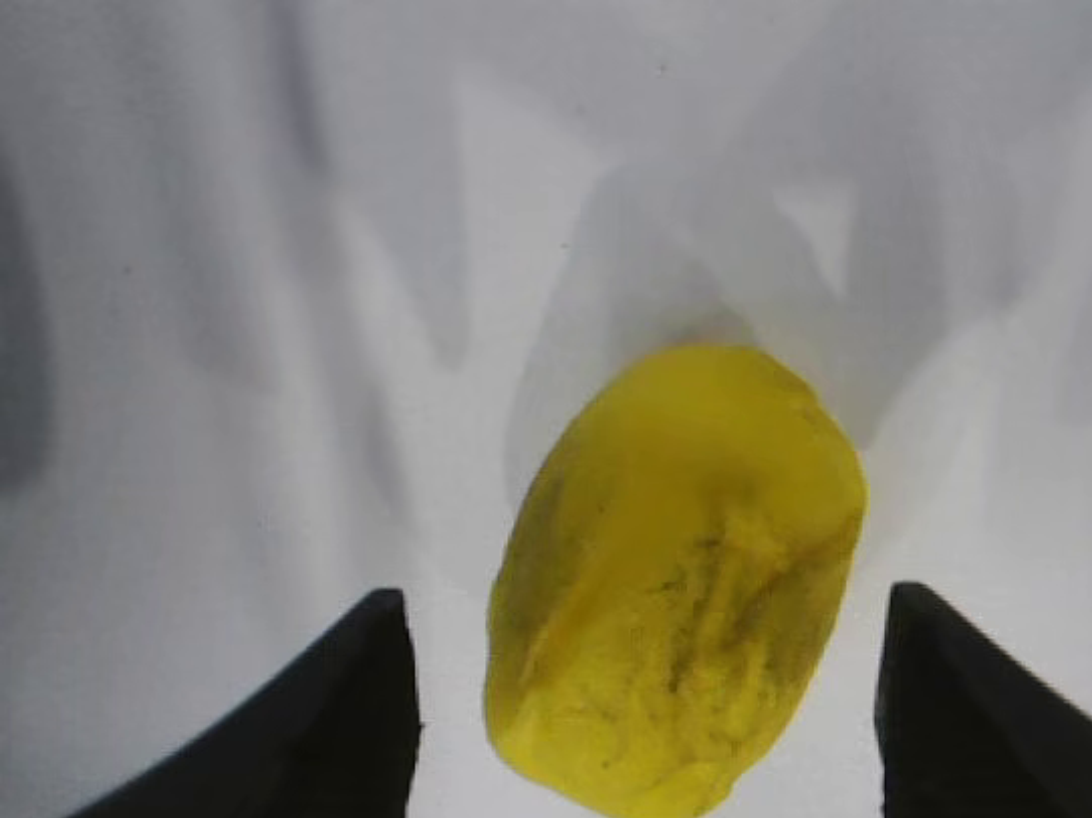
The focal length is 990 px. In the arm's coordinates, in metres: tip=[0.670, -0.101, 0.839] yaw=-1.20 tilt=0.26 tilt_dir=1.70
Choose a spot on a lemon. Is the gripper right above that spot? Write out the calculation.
Lemon: at (673, 585)
Where the gripper would land: (649, 631)
Gap right in the picture ≈ 0.003 m
Gap up in the picture ≈ 0.007 m
Picture right, in the arm's axes = (cos(yaw), sin(yaw)) = (cos(-1.20), sin(-1.20)) = (0.362, -0.932)
Picture up, in the arm's axes = (-sin(yaw), cos(yaw)) = (0.932, 0.362)
Move = gap right · picture right + gap up · picture up = 0.003 · (0.362, -0.932) + 0.007 · (0.932, 0.362) = (0.008, 0.000) m
New position = tip + move = (0.670, -0.101) + (0.008, 0.000) = (0.678, -0.101) m
Distance to move = √(0.008² + 0.000²) = 0.008 m
Lined up (within 0.02 m)? 0.008 < 0.02, so yes
